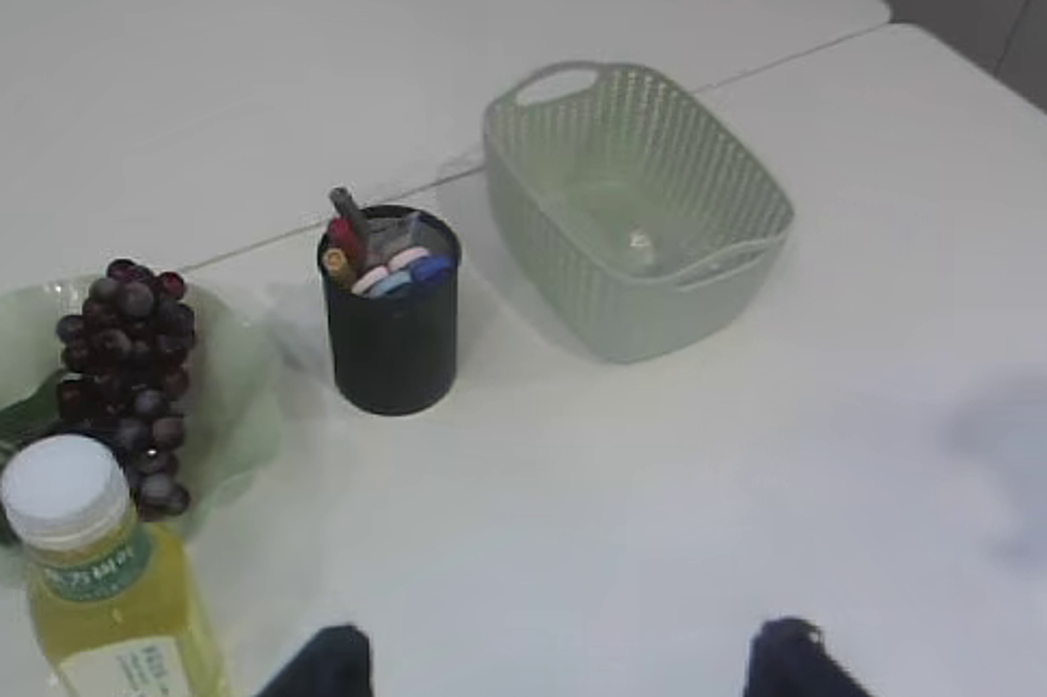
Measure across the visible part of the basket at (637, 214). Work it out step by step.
Actual span ≈ 17.3 cm
Opposite edges: (532, 277), (720, 122)
Span in the image = √((720 - 532)² + (277 - 122)²) = 244 px
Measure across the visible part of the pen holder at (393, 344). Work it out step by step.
Actual span ≈ 7.7 cm
Opposite edges: (328, 327), (456, 306)
Span in the image = √((456 - 328)² + (327 - 306)²) = 130 px
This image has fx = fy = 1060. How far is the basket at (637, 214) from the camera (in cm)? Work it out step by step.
Depth = focal length × actual span / span in the image = 1060 × 17.3 / 244 = 75.2 cm
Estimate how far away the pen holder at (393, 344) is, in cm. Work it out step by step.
Depth = focal length × actual span / span in the image = 1060 × 7.7 / 130 = 62.8 cm
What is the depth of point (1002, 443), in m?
0.69
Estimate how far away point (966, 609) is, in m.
0.61
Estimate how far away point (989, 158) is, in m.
0.88
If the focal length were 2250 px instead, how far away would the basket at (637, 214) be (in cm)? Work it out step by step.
Depth = focal length × actual span / span in the image = 2250 × 17.3 / 244 = 159.5 cm
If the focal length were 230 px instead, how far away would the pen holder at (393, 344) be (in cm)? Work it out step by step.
Depth = focal length × actual span / span in the image = 230 × 7.7 / 130 = 13.6 cm
